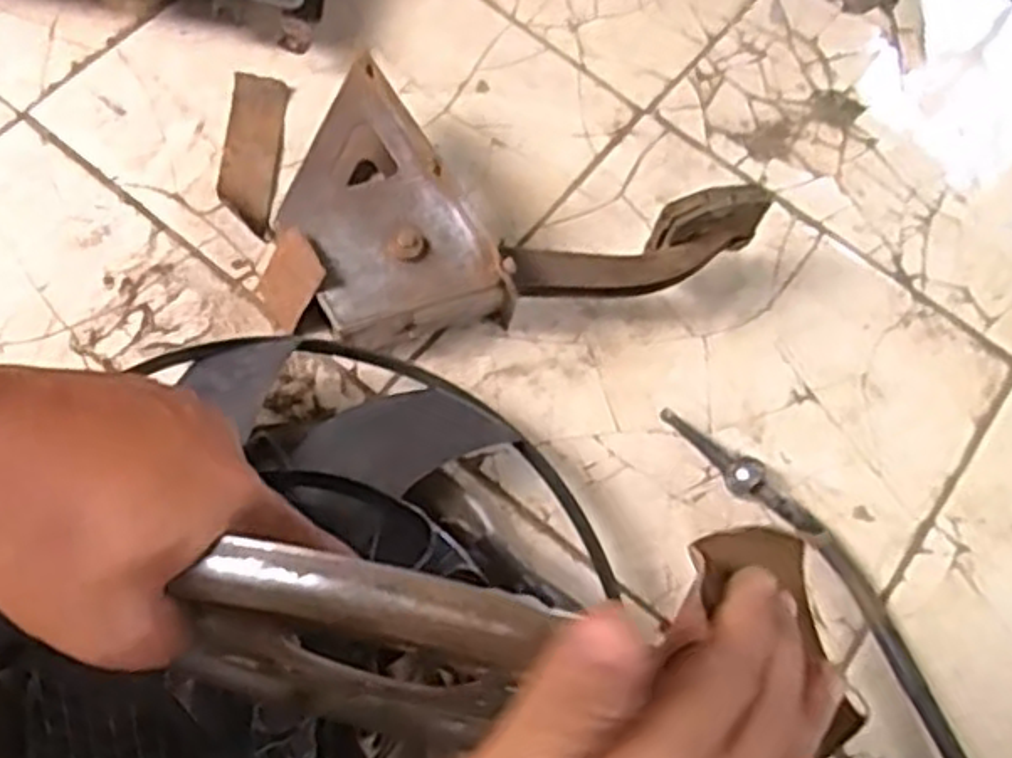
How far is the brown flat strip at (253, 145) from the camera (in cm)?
86.5
